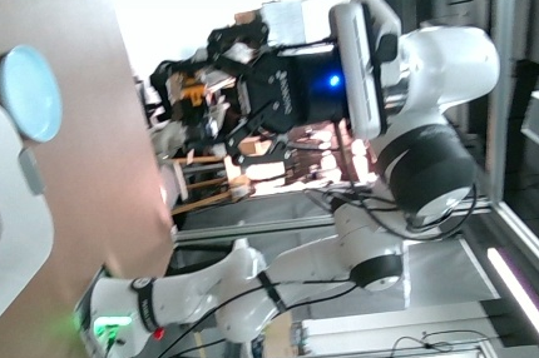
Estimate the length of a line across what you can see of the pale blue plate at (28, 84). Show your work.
Physical size ≈ 18.4 cm
Edges: (11, 50), (50, 138)
Size in the image = √((50 − 11)² + (138 − 50)²) = 96 px
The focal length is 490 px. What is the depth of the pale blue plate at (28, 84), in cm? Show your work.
Depth = focal length × physical size / size in the image = 490 × 18.4 / 96 = 93.9 cm
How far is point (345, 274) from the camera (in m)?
1.02
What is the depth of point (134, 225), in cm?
146.5
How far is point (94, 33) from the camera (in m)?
1.34
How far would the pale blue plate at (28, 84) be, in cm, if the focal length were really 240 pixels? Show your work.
Depth = focal length × physical size / size in the image = 240 × 18.4 / 96 = 46.0 cm
